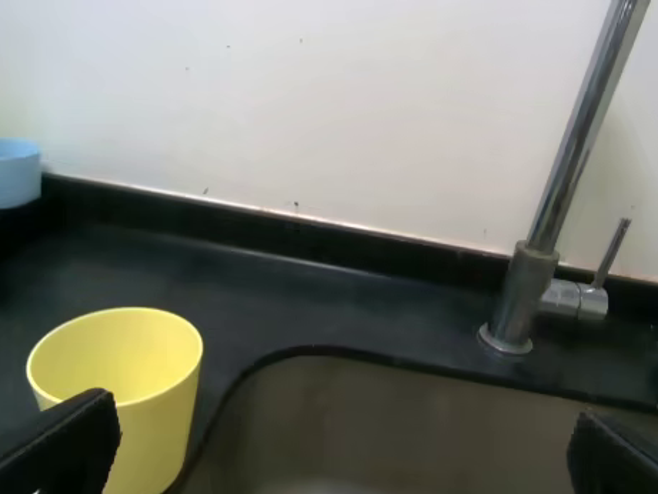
Cutting the print down the middle and keeping only the left piece, would you still have most of the tap at (568, 186)?
Answer: No.
Turned upside down by a half turn, would the image show the tap at (568, 186) in its left half?
Answer: Yes.
